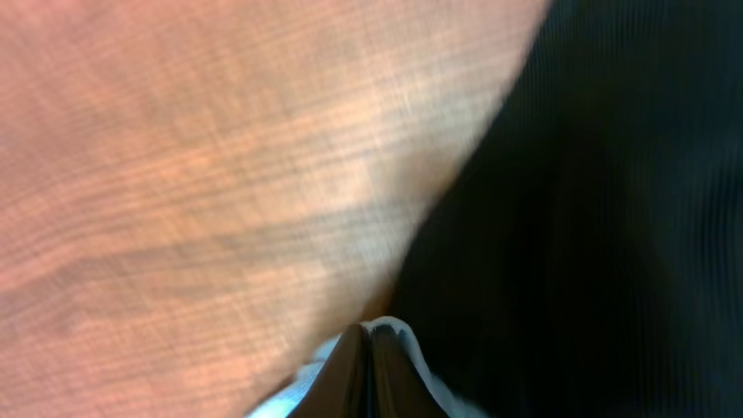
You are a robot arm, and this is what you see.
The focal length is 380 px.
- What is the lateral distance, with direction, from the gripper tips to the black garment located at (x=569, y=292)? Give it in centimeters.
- right by 5.2 cm
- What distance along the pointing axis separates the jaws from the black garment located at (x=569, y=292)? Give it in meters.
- 0.008 m
